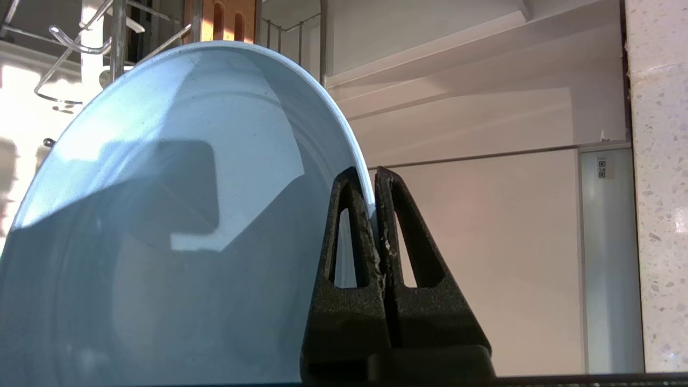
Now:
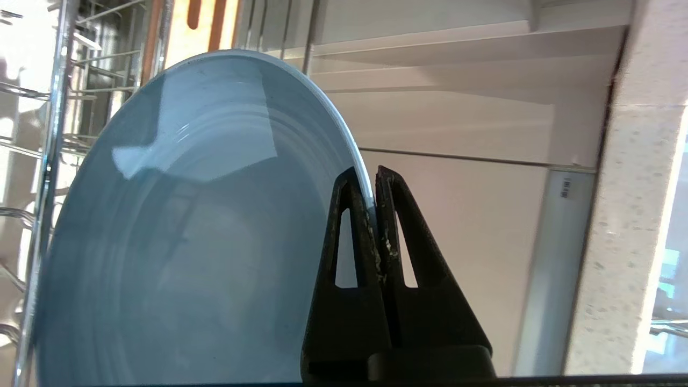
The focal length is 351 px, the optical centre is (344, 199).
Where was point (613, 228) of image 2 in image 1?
[661, 194]
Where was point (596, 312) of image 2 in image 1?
[664, 288]
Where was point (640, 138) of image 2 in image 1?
[668, 99]
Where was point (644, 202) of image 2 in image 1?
out of view
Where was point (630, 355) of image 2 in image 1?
out of view
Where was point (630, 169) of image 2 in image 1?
[664, 132]
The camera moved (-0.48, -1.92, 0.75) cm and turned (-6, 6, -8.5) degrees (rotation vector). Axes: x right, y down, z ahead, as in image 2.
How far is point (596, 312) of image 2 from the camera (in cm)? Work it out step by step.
Same point in image 1: (664, 288)
Lens distortion: small
With the camera's turn undone = (664, 288) rotated by (6, -6, 8.5) degrees = (584, 283)
Shift in y = 283 − 312 = -29 px
Pixels from centre = 283 − 199 = 84 px
Depth = (focal length × move down − pixels from centre × move ahead) ÷ shift = (351 × (-1.92) − 84 × 0.75) ÷ (-29) = (-673.92 − 63) ÷ (-29) = -736.92 ÷ (-29) = 25.4 cm
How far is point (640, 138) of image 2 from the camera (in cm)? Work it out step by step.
Same point in image 1: (668, 99)
Lens distortion: small
With the camera's turn undone = (668, 99) rotated by (6, -6, 8.5) degrees = (626, 113)
Shift in y = 113 − 138 = -25 px
Pixels from centre = 113 − 199 = -86 px
Depth = (focal length × move down − pixels from centre × move ahead) ÷ shift = (351 × (-1.92) − (-86) × 0.75) ÷ (-25) = (-673.92 − (-64.5)) ÷ (-25) = -609.42 ÷ (-25) = 24.4 cm
